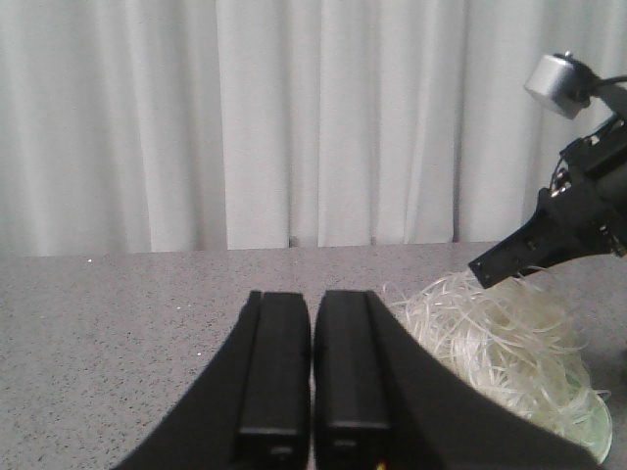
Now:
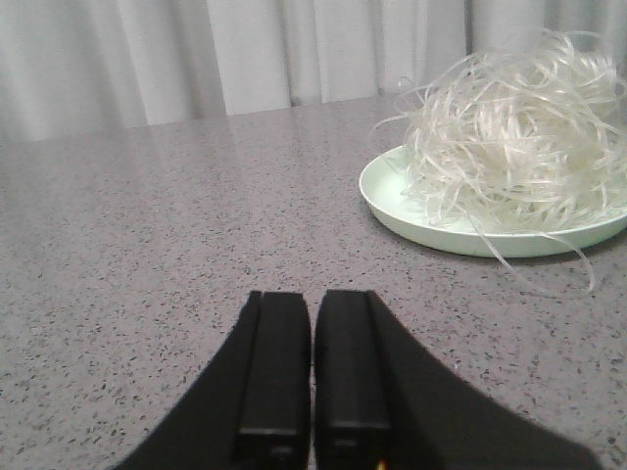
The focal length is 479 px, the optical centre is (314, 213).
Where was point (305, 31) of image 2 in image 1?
[308, 184]
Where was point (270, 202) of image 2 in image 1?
hidden
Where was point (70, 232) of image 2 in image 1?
[71, 401]
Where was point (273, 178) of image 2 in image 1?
hidden
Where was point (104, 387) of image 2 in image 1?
out of view
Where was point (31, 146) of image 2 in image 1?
[36, 266]
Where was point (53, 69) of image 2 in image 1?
[70, 195]
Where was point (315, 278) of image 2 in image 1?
out of view
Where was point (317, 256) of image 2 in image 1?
out of view
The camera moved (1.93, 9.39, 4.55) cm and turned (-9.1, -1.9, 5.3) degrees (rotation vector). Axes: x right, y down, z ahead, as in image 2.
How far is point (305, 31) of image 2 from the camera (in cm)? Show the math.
In image 1: (308, 184)
Lens distortion: small
With the camera's turn undone = (308, 184) rotated by (9.1, 1.9, -5.3) degrees = (318, 106)
Shift in y = 106 - 31 = 75 px
Pixels from centre = 106 - 213 = -107 px
Depth = (focal length * move down - pixels from centre * move ahead) / shift = (479 * 9.39 - (-107) * 4.55) / 75 = (4497.81 - (-486.85)) / 75 = 4984.66 / 75 = 66.5 cm
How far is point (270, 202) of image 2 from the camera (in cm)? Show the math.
In image 1: hidden, so can't triangulate
Estimated depth: about 39.7 cm
